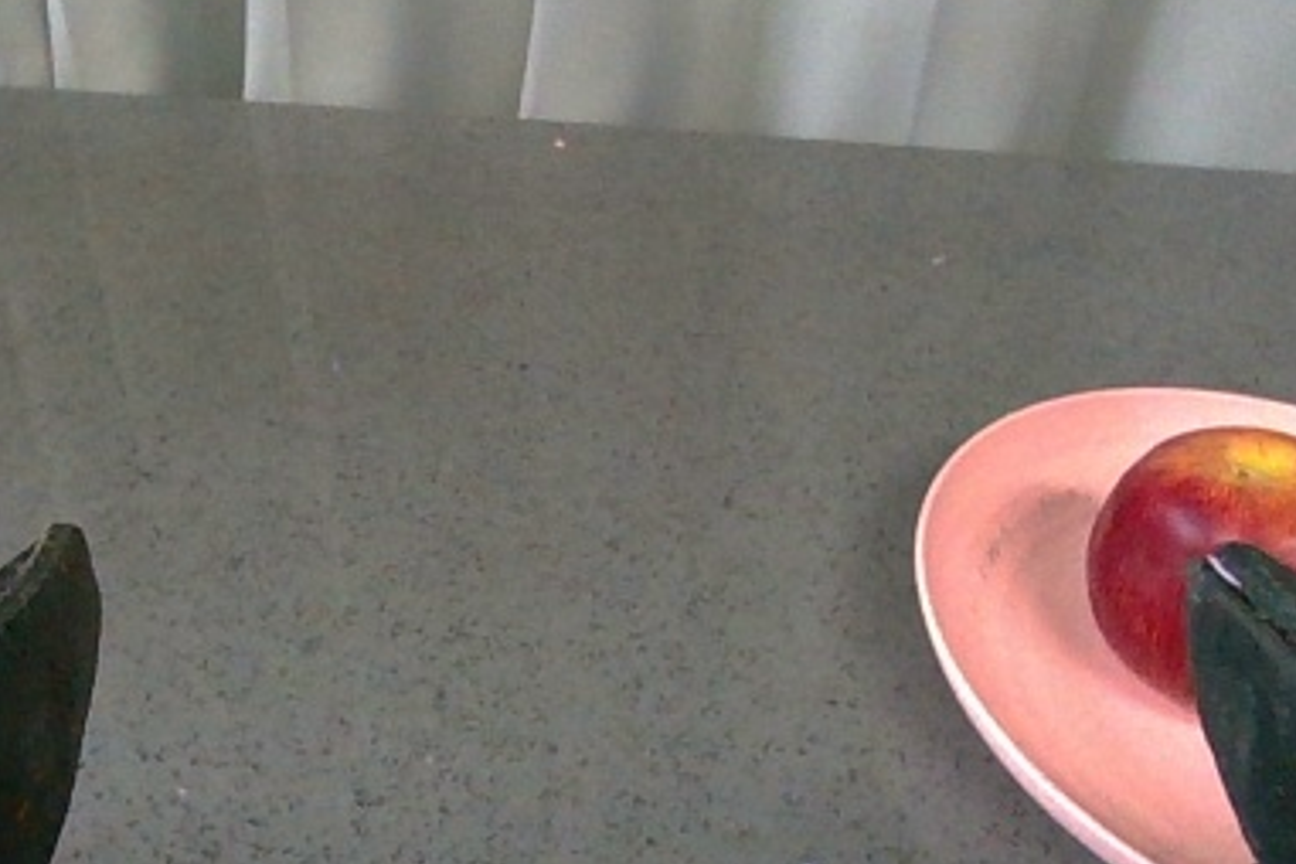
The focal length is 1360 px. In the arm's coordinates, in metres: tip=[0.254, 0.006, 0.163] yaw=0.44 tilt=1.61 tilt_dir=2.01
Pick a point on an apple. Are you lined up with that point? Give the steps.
Apple: pixel (1212, 484)
Spot straight below the gripper: below the picture
Gap right in the picture: about 0.192 m
Gap up in the picture: about 0.225 m
Picture right, in the arm's axes = (cos(yaw), sin(yaw)) = (cos(0.44), sin(0.44)) = (0.905, 0.426)
Picture up, in the arm's axes = (-sin(yaw), cos(yaw)) = (-0.426, 0.905)
Move = gap right * picture right + gap up * picture up = 0.192 * (0.905, 0.426) + 0.225 * (-0.426, 0.905) = (0.078, 0.285) m
Goal = tip + move = (0.254, 0.006) + (0.078, 0.285) = (0.332, 0.291) m
Distance to move = sqrt(0.078^2 + 0.285^2) = 0.295 m
Lined up (within 0.02 m)? 0.295 >= 0.02, so no
